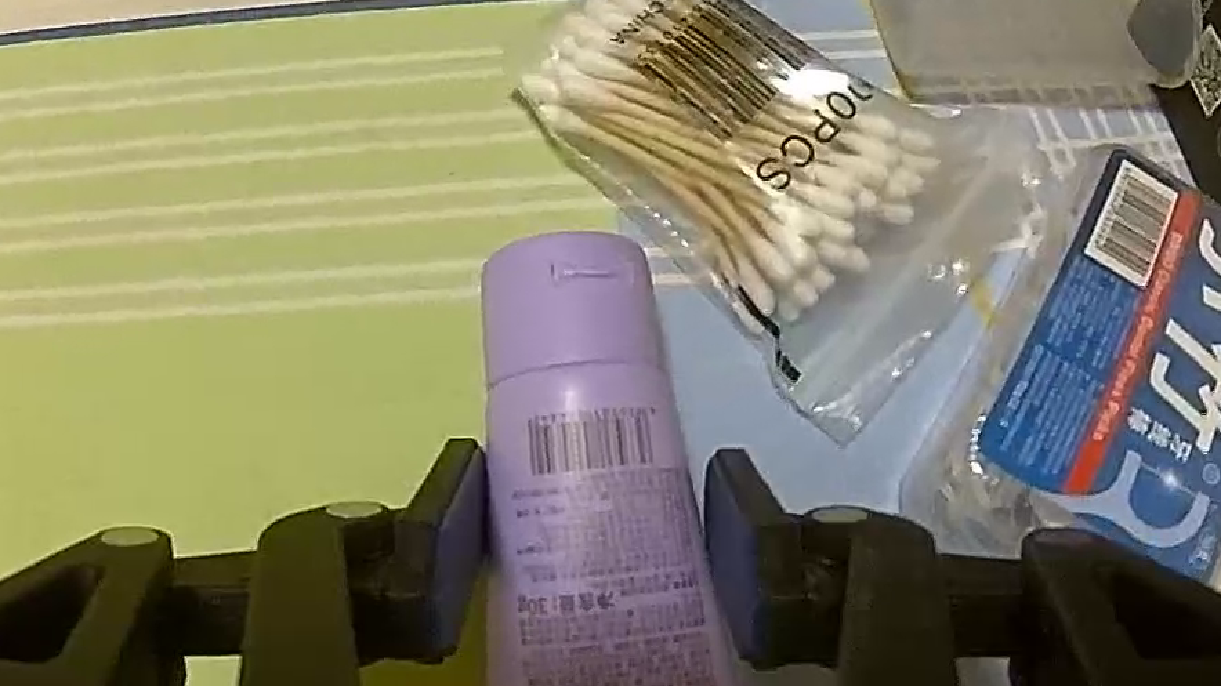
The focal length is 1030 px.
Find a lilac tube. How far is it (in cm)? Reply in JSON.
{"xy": [586, 489], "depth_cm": 13.4}
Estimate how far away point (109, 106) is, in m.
0.205
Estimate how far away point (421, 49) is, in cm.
21.8
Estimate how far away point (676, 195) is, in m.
0.190
